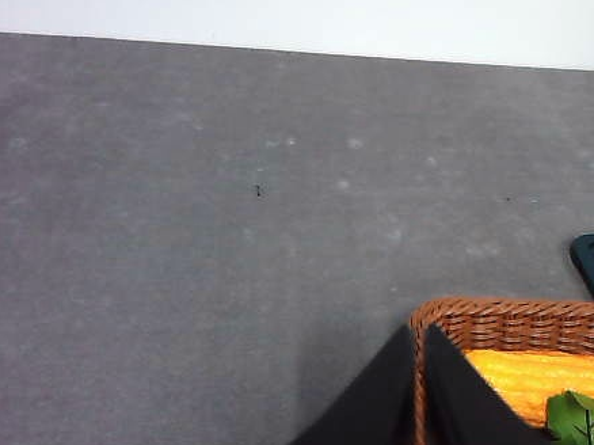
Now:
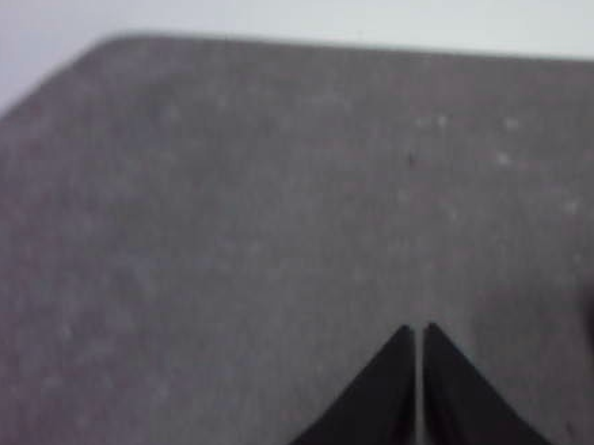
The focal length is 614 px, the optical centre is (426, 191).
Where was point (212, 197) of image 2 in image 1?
[63, 246]
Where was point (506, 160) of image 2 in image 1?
[345, 187]
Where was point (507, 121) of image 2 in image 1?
[351, 140]
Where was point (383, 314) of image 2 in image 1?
[222, 361]
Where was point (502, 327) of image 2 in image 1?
[323, 364]
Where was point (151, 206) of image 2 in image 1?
[3, 261]
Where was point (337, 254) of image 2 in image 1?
[183, 302]
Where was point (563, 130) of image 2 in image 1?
[400, 149]
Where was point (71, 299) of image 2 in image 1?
out of view
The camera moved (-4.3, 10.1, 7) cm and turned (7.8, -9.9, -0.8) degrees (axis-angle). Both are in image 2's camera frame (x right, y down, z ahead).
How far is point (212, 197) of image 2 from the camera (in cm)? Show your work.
In image 1: (63, 246)
Lens distortion: small
Without the rotation = (63, 246) rotated by (-7.8, 9.9, 0.8) degrees = (187, 320)
Shift in y = 320 - 197 = 123 px
Pixels from centre = 320 - 191 = 129 px
Depth = (focal length * move down - pixels from centre * move ahead) / shift = (614 * 10.1 - 129 * 7) / 123 = (6201.4 - 903) / 123 = 5298.4 / 123 = 43.1 cm
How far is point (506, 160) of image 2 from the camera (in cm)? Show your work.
In image 1: (345, 187)
Lens distortion: small
Without the rotation = (345, 187) rotated by (-7.8, 9.9, 0.8) degrees = (451, 271)
Shift in y = 271 - 160 = 111 px
Pixels from centre = 271 - 191 = 80 px
Depth = (focal length * move down - pixels from centre * move ahead) / shift = (614 * 10.1 - 80 * 7) / 111 = (6201.4 - 560) / 111 = 5641.4 / 111 = 50.8 cm
